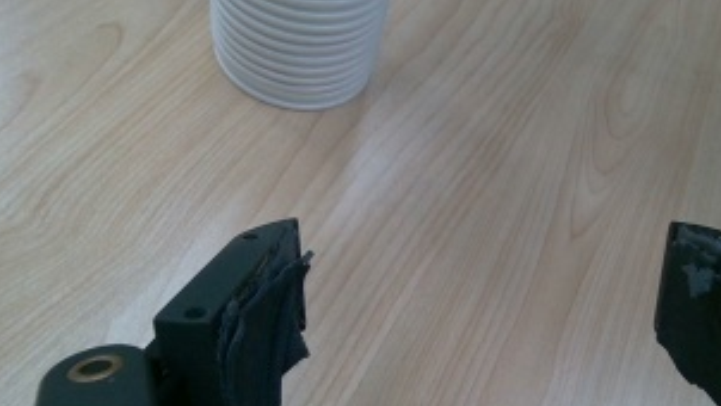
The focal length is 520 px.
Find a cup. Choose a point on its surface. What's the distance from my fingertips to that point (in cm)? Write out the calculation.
Where the fingertips would meet: at (475, 255), depth: about 11.2 cm
Cup: at (297, 8), depth: about 18.5 cm
Ahead = object depth - fingertip depth = 18.5 - 11.2 = 7.3 cm
Right of the fingertips: about -5.7 cm
Down from the fingertips: about -8.7 cm
Total distance = sqrt(ahead^2 + right^2 + down^2) = sqrt(7.3^2 + (-5.7)^2 + (-8.7)^2) = 12.7 cm
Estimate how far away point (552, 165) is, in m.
0.255
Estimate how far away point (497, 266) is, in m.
0.218
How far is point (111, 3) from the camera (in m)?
0.229
